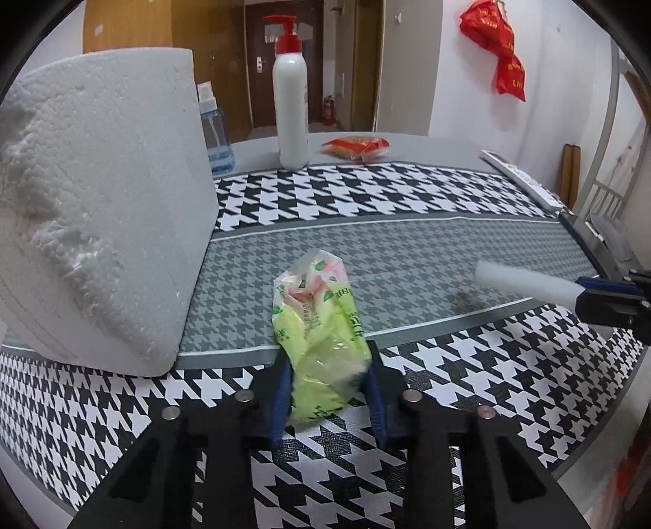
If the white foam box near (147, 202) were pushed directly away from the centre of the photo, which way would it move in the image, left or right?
Left
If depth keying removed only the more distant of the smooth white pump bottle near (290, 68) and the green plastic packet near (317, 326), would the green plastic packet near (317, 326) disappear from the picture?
No
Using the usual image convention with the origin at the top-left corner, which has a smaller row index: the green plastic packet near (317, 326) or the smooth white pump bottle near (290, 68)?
The smooth white pump bottle
